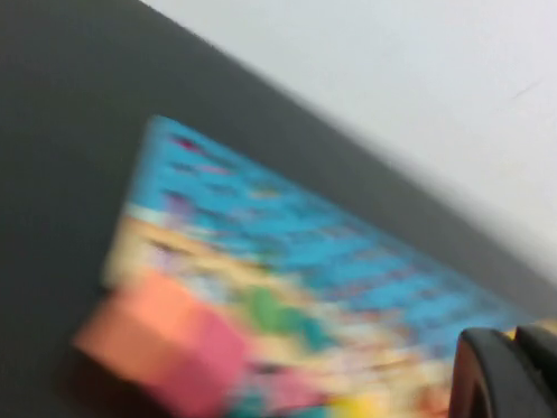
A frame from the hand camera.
Q: Looking at this photo, would you say the point at (x=344, y=296) is nearer to the camera than the point at (x=243, y=7)? (Y/N)
A: Y.
Q: Report the depth value at the point at (x=217, y=326).
A: About 13.8 inches.
Q: From the camera, how far is the point at (x=30, y=40)?
A: About 19.1 inches.
Q: Which of the point at (x=288, y=297) or the point at (x=481, y=271) is the shorter distance from the camera?
A: The point at (x=288, y=297).
Q: distance camera the point at (x=132, y=268)
A: About 15.1 inches.
Q: Distance between the point at (x=30, y=40) and the point at (x=344, y=296) please
A: About 11.5 inches.
Q: Between the point at (x=132, y=268) and the point at (x=481, y=271), how far is it?
A: About 16.4 inches.
